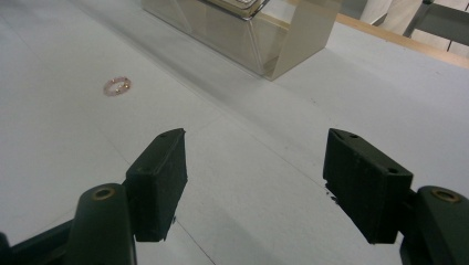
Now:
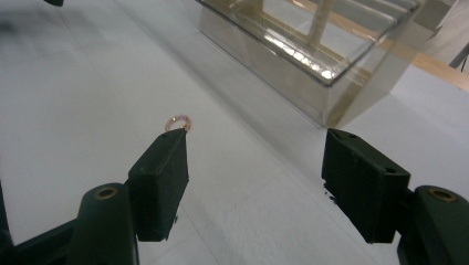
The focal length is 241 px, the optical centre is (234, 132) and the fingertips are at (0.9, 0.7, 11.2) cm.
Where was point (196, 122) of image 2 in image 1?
[136, 82]
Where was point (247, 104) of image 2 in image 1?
[188, 64]
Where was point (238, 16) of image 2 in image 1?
out of view
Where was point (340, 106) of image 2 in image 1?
[274, 55]
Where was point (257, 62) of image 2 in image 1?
[196, 27]
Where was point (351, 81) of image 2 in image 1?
[277, 26]
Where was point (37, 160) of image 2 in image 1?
out of view
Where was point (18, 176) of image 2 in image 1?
out of view
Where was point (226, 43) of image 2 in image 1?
[167, 15]
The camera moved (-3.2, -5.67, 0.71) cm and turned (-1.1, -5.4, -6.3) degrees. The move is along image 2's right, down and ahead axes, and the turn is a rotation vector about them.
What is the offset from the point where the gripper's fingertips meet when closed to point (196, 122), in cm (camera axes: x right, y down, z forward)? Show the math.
In image 1: (136, 82)
Lens distortion: small
Corrected for the turn = (136, 82) rotated by (1.1, 5.4, 6.3) degrees = (167, 70)
Disparity in y = 70 − 122 = -52 px
Pixels from centre = 70 − 132 = -62 px
Depth = (focal length × move down − pixels from centre × move ahead) / disparity = (241 × (-5.67) − (-62) × 0.71) / (-52) = (-1366.47 − (-44.02)) / (-52) = -1322.45 / (-52) = 25.4 cm
Right of the camera = (x − centre x) × depth / focal length = (196 − 234) × 25.4 / 241 = -4.0 cm
Down from the camera = (y − centre y) × depth / focal length = (122 − 132) × 25.4 / 241 = -1.1 cm
Offset = (right, down, depth) − fingertips = (-4.0, -1.1, 25.4) − (0.9, 0.7, 11.2) = (-4.9, -1.8, 14.2) cm
Would closing now pinch that exact spot? no
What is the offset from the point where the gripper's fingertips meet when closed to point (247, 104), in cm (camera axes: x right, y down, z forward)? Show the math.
In image 1: (188, 64)
Lens distortion: small
Corrected for the turn = (188, 64) rotated by (1.1, 5.4, 6.3) degrees = (219, 56)
Disparity in y = 56 − 104 = -48 px
Pixels from centre = 56 − 132 = -76 px
Depth = (focal length × move down − pixels from centre × move ahead) / disparity = (241 × (-5.67) − (-76) × 0.71) / (-48) = (-1366.47 − (-53.96)) / (-48) = -1312.51 / (-48) = 27.3 cm
Right of the camera = (x − centre x) × depth / focal length = (247 − 234) × 27.3 / 241 = 1.5 cm
Down from the camera = (y − centre y) × depth / focal length = (104 − 132) × 27.3 / 241 = -3.2 cm
Offset = (right, down, depth) − fingertips = (1.5, -3.2, 27.3) − (0.9, 0.7, 11.2) = (0.6, -3.9, 16.1) cm
Would closing now pinch that exact spot? no
